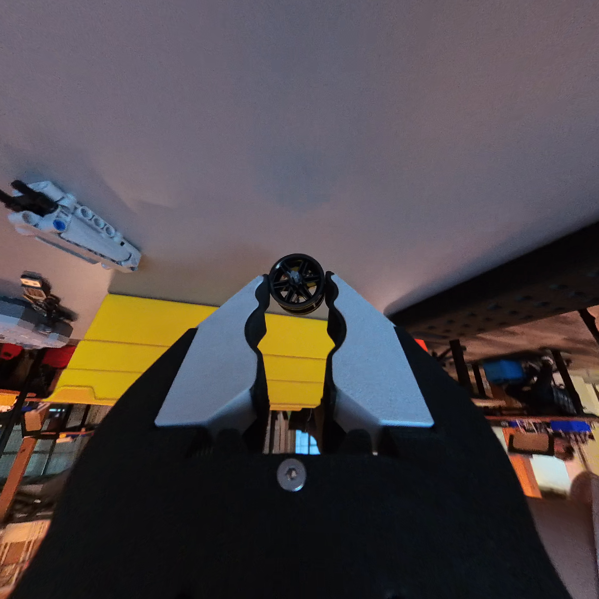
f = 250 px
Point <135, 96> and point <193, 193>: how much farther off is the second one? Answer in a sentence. In this image, point <193, 193> is behind point <135, 96> by roughly 4.2 centimeters.
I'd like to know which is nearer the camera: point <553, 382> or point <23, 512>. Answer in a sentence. Measured from the camera, the closer of point <553, 382> and point <23, 512> is point <553, 382>.
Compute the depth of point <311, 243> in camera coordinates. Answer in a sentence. From where the picture was taken, point <311, 243> is about 17.6 centimeters away.
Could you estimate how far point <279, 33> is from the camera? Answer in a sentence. The estimated depth of point <279, 33> from the camera is 7.9 centimeters.
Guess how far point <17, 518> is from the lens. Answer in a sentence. The photo places point <17, 518> at a depth of 424.8 centimeters.
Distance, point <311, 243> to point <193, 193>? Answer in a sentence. Point <193, 193> lies at a distance from point <311, 243> of about 7.9 centimeters.
